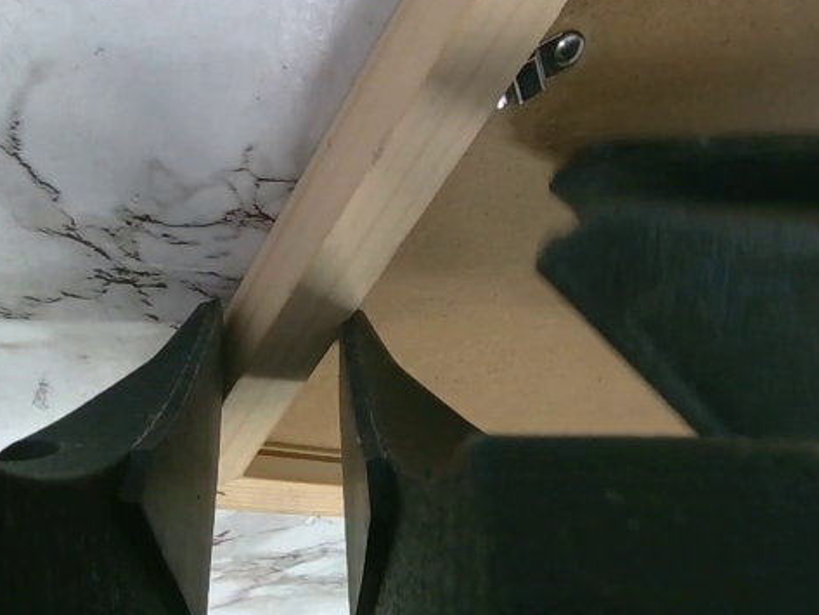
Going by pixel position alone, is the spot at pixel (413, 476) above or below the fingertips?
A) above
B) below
B
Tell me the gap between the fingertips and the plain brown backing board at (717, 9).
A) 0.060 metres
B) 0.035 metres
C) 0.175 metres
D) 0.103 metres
D
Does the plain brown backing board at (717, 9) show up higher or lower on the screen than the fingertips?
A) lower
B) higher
B
